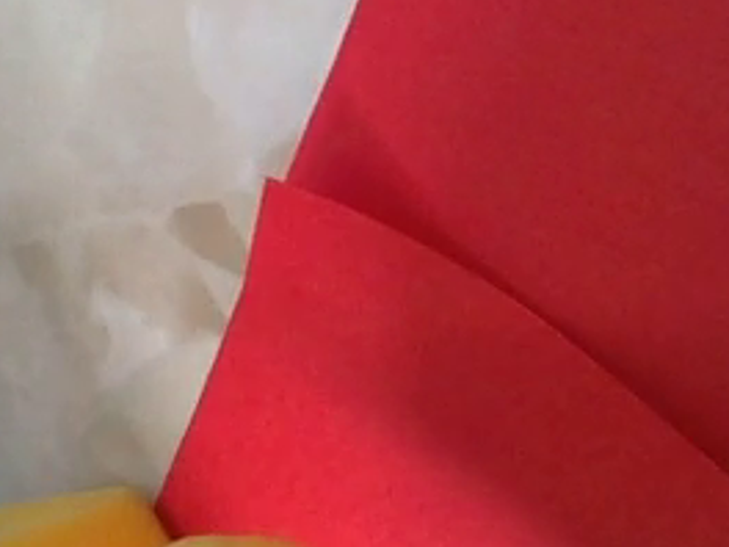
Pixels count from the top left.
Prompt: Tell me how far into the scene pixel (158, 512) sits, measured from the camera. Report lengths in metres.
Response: 0.142 metres

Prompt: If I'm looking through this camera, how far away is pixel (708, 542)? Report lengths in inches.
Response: 3.6 inches

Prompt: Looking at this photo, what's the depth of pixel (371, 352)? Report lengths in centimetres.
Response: 10.7 centimetres

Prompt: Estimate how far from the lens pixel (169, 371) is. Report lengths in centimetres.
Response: 13.3 centimetres

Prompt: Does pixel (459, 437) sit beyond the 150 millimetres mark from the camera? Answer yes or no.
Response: No

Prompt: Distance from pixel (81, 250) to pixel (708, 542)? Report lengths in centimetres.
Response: 8.2 centimetres

